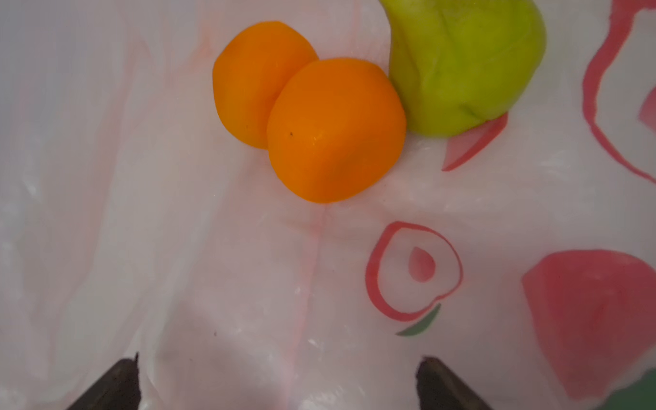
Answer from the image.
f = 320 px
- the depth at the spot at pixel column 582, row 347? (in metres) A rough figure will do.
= 0.15
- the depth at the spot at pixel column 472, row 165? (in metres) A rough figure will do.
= 0.19
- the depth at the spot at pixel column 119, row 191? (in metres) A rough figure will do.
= 0.29
